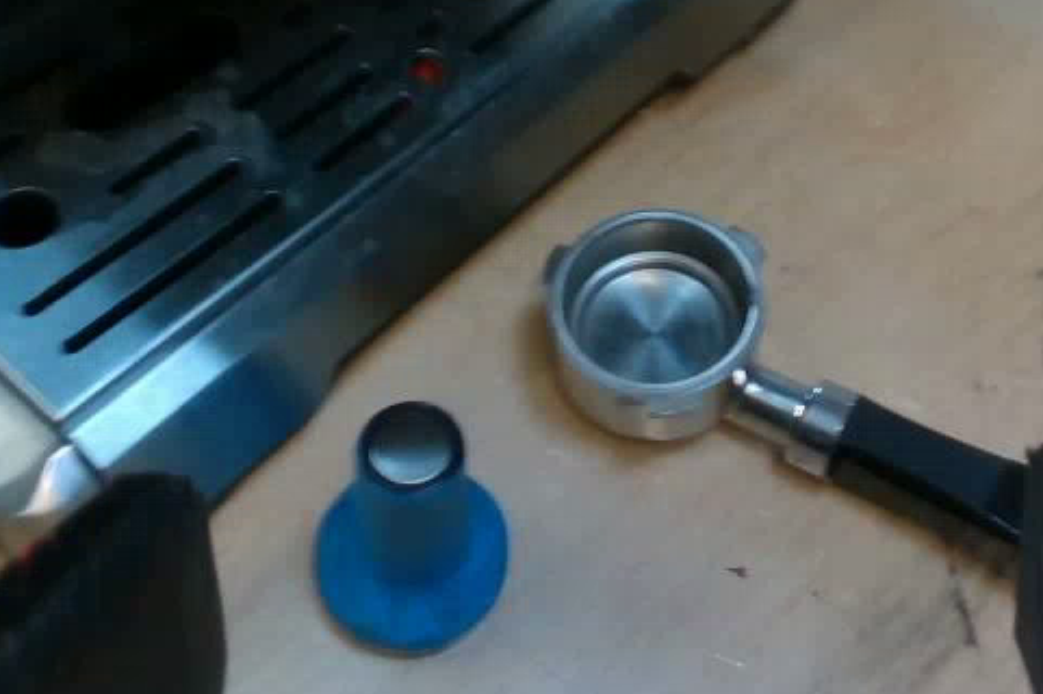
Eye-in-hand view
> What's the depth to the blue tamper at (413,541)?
It's 31.1 cm away.
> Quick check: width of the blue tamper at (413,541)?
Maybe 4.7 cm.
